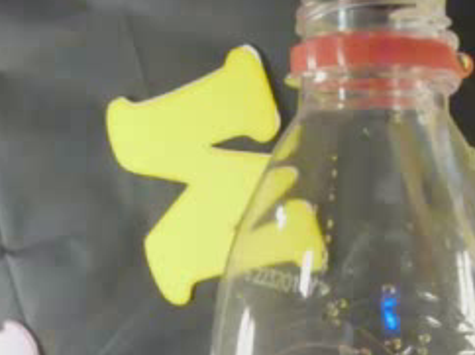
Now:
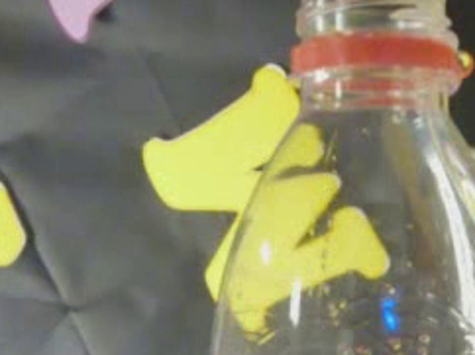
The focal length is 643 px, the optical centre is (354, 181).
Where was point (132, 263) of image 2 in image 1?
[76, 216]
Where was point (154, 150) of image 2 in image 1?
[119, 109]
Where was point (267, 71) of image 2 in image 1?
[243, 51]
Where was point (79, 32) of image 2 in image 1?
out of view
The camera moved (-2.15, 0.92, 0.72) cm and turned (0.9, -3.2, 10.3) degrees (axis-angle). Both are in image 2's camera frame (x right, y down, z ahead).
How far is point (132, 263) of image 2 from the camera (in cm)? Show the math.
In image 1: (76, 216)
Lens distortion: too large to triangulate
Depth ≈ 100.3 cm
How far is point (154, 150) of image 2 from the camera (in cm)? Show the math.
In image 1: (119, 109)
Lens distortion: too large to triangulate
Depth ≈ 96.3 cm
